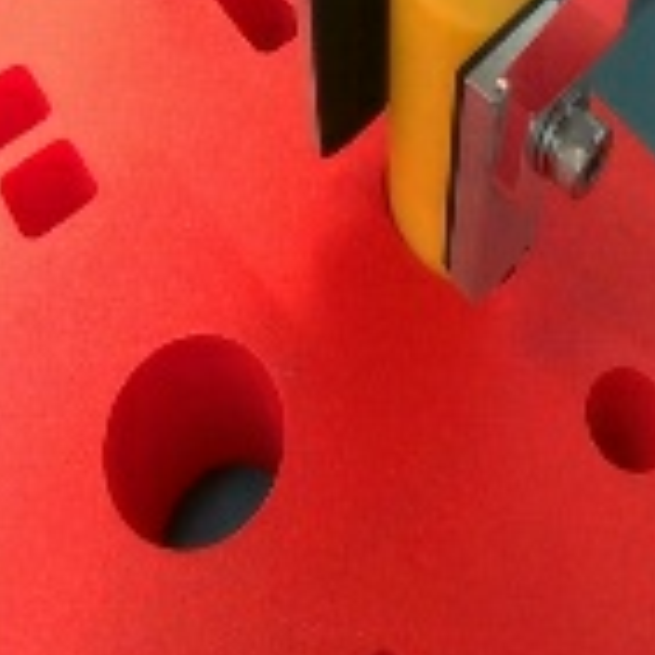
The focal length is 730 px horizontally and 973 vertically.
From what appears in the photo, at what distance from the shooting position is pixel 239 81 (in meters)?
0.186

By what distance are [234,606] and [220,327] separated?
0.149 ft

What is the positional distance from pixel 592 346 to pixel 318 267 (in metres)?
0.061

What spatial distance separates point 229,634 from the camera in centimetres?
13.1

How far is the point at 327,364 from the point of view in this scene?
15.2 cm

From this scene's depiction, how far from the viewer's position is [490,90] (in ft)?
0.365

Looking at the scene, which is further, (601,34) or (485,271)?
(485,271)

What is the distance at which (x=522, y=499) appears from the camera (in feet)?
0.455

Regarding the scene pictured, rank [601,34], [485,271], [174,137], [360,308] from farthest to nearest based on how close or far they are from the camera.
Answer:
[174,137], [360,308], [485,271], [601,34]

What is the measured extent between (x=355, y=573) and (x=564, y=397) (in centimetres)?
5.1

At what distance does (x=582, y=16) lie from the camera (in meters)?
0.097

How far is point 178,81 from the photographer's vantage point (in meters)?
0.187

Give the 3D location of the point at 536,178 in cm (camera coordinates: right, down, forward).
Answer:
(3.4, -1.8, 11.7)

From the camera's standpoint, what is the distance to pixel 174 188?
173 millimetres

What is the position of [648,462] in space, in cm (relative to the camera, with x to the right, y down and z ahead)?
(6.9, 2.2, 15.0)

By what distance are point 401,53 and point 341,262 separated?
41 mm

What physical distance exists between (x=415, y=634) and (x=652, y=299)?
7.8 centimetres

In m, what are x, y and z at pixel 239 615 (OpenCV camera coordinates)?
(-0.016, 0.039, 0.132)

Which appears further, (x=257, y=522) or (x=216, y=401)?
(x=216, y=401)

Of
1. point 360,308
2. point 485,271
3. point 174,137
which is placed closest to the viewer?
point 485,271

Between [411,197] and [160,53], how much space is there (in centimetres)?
8.1

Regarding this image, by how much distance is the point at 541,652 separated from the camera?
0.127 m

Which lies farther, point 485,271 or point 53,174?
point 53,174
